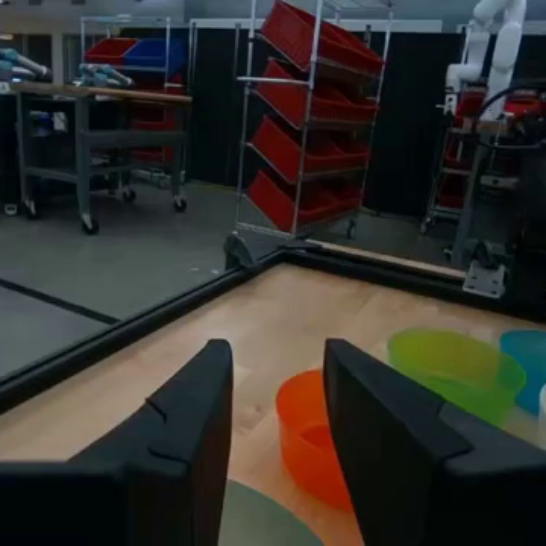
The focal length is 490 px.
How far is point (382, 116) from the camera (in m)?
4.825
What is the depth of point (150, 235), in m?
3.809
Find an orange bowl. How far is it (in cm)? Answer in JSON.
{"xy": [311, 461], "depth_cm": 32.4}
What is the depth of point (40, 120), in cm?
402.5
